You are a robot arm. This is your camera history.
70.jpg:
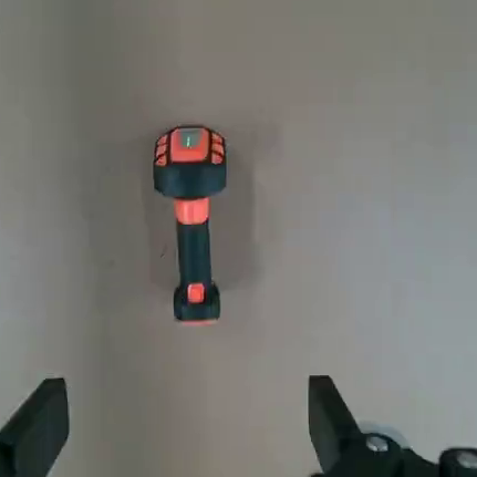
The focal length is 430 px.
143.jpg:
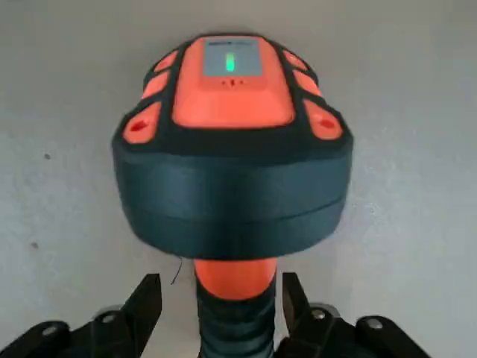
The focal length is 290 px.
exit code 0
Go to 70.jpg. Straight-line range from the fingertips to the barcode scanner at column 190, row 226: 0.253 metres.
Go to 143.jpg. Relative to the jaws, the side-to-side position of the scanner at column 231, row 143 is 0.007 metres to the right.
